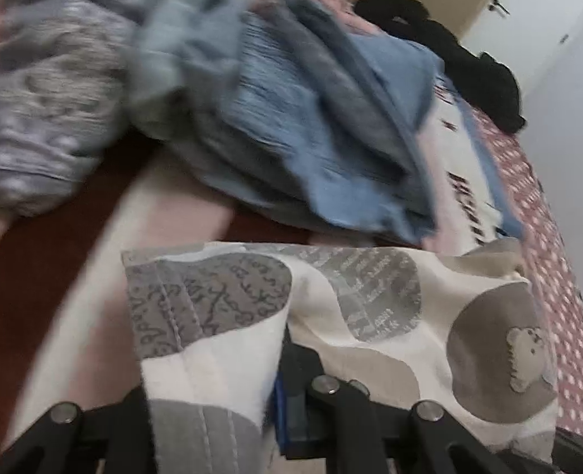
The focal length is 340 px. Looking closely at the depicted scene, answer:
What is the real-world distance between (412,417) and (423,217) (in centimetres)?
26.8

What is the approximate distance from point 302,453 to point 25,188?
0.217 meters

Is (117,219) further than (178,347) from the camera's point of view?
Yes

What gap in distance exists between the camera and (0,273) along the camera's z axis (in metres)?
0.165

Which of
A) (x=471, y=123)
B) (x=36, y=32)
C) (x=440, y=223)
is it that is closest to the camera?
(x=36, y=32)

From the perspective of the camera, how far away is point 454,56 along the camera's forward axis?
2.954ft

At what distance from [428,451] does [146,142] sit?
29.5 cm

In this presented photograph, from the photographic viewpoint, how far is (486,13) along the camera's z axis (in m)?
1.870

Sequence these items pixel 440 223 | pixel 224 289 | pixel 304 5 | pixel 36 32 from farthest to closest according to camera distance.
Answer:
pixel 440 223, pixel 304 5, pixel 36 32, pixel 224 289

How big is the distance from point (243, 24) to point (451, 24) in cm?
199.6

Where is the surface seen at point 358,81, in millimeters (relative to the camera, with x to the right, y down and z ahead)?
(61, -132, 270)

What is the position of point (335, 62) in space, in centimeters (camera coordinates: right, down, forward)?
(4.2, -14.9, 26.7)

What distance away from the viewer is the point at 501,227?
51.4 centimetres

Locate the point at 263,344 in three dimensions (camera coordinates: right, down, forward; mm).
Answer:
(-7, 29, 88)

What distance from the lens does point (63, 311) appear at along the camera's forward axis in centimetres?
17.8

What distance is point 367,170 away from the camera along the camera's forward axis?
318 mm

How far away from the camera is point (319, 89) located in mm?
288

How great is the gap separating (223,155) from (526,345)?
24.6 centimetres

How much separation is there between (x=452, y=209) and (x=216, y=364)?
460 millimetres

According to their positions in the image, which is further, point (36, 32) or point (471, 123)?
point (471, 123)

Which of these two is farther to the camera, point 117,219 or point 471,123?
point 471,123

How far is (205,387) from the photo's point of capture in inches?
2.82

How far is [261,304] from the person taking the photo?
98 mm
